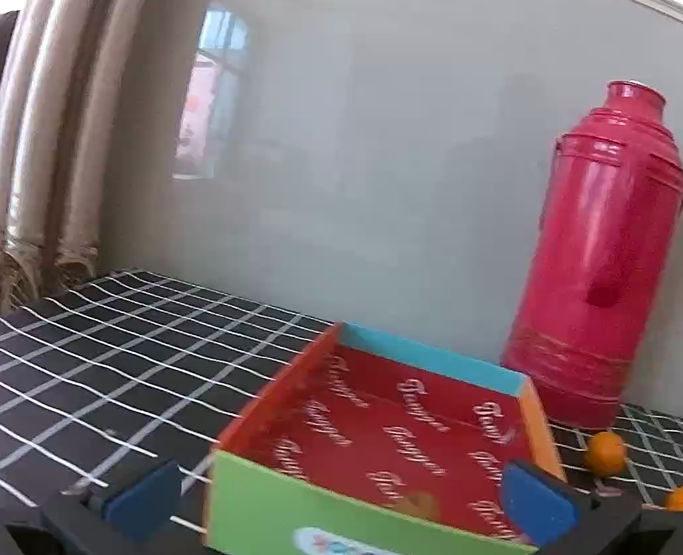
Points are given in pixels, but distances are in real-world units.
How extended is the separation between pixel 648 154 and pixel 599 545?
39.7cm

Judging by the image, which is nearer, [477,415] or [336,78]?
[477,415]

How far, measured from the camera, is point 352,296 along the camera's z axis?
2.054 feet

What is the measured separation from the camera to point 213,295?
0.598 metres

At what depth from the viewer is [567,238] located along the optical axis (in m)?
0.443

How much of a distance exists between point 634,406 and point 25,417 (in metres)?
0.641

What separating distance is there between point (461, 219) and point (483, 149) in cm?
9.1

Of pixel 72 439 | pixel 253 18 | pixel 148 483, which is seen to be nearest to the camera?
pixel 148 483

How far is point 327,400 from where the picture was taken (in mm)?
382

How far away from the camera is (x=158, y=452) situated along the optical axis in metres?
0.263

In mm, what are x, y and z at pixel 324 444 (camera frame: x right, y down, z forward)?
(-11, 111, 316)

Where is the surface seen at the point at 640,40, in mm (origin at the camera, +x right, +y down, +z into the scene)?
(385, -327, 508)

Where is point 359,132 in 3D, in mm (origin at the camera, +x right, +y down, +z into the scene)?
(22, -183, 602)

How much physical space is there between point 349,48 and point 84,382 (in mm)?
499

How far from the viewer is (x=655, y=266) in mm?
419

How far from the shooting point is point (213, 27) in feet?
2.042

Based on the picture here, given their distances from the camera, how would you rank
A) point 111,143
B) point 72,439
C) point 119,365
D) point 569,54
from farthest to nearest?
point 111,143 → point 569,54 → point 119,365 → point 72,439

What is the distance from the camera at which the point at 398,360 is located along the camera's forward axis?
0.404 m

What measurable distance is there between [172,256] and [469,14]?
51.6 centimetres

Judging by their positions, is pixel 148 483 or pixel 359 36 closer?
pixel 148 483

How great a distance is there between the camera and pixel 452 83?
0.571m

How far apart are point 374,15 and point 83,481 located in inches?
23.65

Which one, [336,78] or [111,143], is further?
[111,143]
